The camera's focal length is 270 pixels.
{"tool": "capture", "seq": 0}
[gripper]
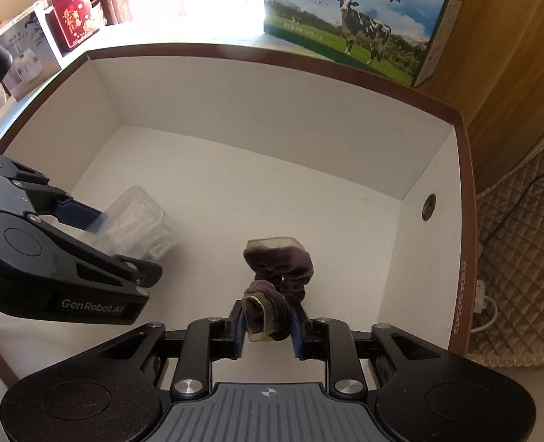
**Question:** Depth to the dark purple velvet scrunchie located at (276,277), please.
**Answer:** around 0.133 meters

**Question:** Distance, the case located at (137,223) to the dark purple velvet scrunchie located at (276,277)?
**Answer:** around 0.105 meters

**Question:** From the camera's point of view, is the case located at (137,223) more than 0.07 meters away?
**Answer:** yes

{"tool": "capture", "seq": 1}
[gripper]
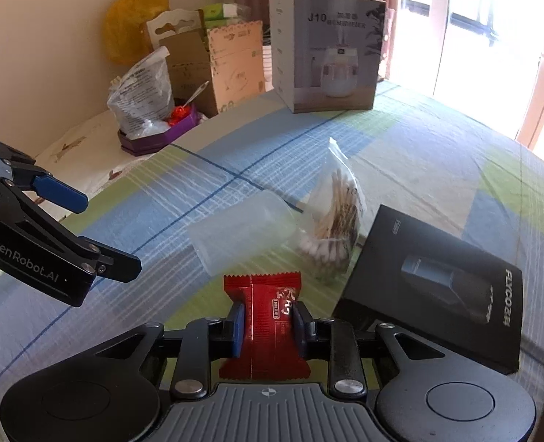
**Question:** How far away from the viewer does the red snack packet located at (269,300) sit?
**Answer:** around 0.128 meters

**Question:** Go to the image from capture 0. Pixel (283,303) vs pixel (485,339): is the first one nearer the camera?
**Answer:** yes

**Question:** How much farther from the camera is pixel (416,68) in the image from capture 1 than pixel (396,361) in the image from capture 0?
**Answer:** 1.071 meters

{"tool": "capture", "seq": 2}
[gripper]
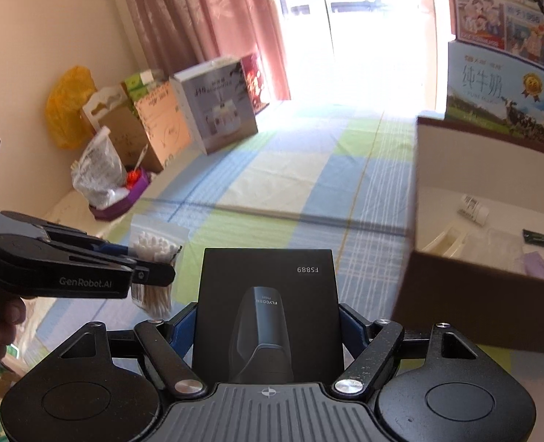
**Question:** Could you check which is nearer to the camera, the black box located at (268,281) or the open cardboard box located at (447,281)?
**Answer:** the black box

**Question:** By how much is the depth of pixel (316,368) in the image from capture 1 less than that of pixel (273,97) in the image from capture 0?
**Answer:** 0.060 meters

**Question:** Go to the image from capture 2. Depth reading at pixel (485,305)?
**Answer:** around 0.155 meters

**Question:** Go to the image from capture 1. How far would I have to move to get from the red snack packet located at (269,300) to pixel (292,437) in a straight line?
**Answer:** around 0.089 meters

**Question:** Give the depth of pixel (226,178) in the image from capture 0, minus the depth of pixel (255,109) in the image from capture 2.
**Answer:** -0.422 meters

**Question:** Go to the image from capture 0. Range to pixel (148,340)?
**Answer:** around 0.074 meters

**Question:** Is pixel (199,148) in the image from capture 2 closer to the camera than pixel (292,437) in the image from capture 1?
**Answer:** no

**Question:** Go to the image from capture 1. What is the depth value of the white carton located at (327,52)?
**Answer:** around 0.298 meters

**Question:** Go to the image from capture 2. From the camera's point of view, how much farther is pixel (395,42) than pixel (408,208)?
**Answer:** around 0.847 meters

